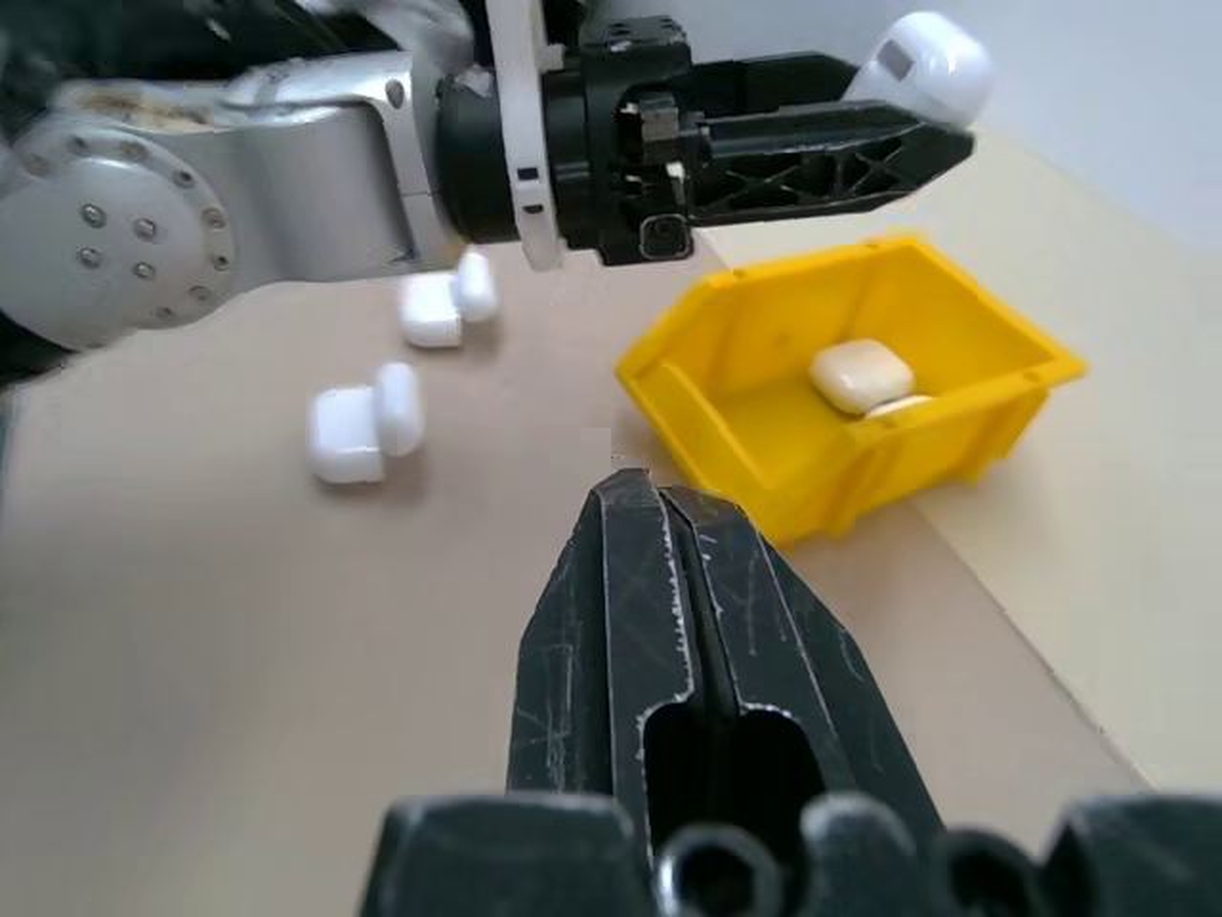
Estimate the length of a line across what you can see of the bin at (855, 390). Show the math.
Actual span ≈ 14.1 cm
Edge pixels: (736, 270), (946, 481)
Span in the image = √((946 − 736)² + (481 − 270)²) = 298 px
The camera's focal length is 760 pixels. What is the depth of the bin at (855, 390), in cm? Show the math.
Distance = focal length × actual span / span in the image = 760 × 14.1 / 298 = 36.0 cm
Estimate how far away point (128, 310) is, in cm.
19.8
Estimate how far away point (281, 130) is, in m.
0.178
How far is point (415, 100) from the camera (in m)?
0.183
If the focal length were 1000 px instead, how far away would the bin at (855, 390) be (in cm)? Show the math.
Distance = focal length × actual span / span in the image = 1000 × 14.1 / 298 = 47.3 cm
